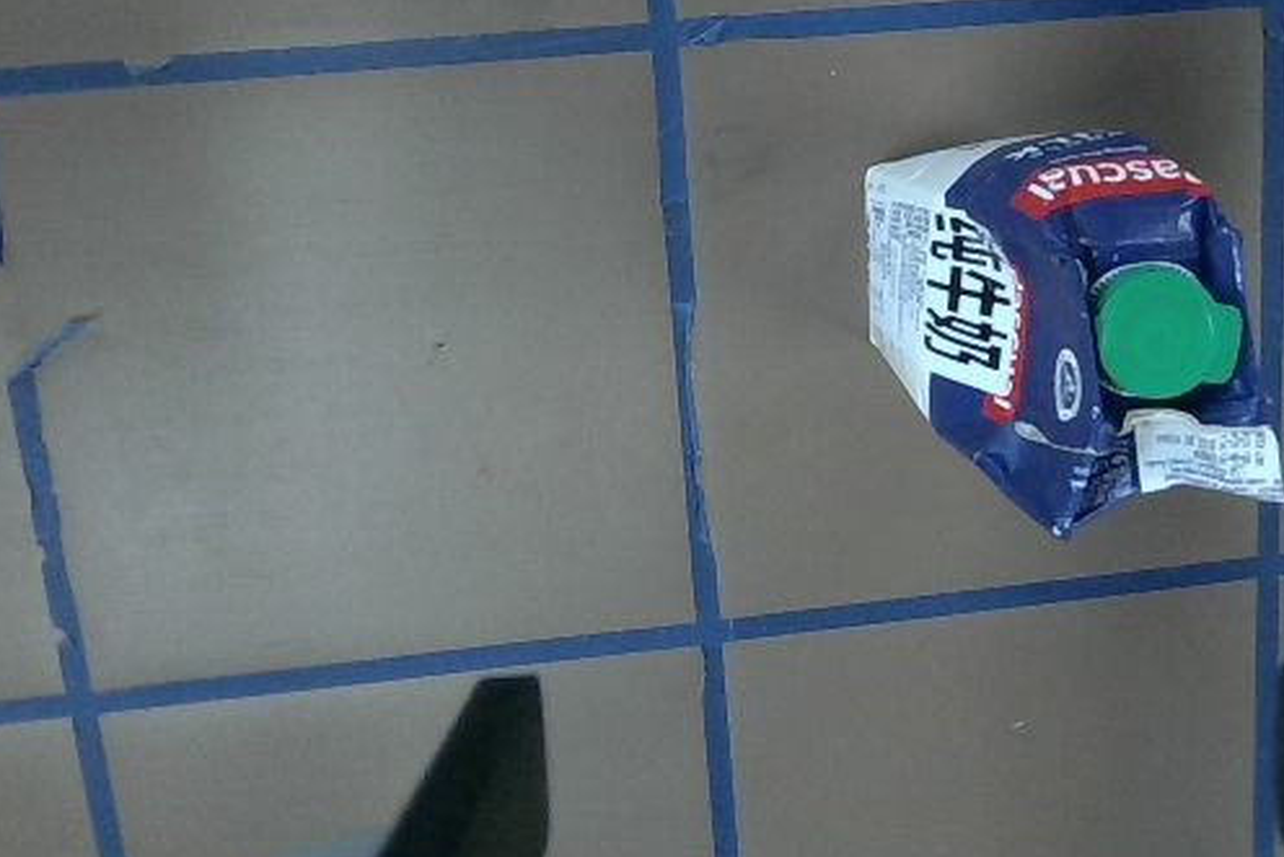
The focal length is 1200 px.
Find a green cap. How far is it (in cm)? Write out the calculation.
Location: (1166, 340)
Edges: (1096, 331), (1241, 331)
Apparent size = 1241 - 1096 = 145 px
Real size ≈ 3.5 cm
Depth = focal length × real size / apparent size = 1200 × 3.5 / 145 = 29.0 cm
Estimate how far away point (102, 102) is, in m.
0.427
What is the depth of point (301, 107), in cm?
43.5
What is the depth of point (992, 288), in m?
0.340
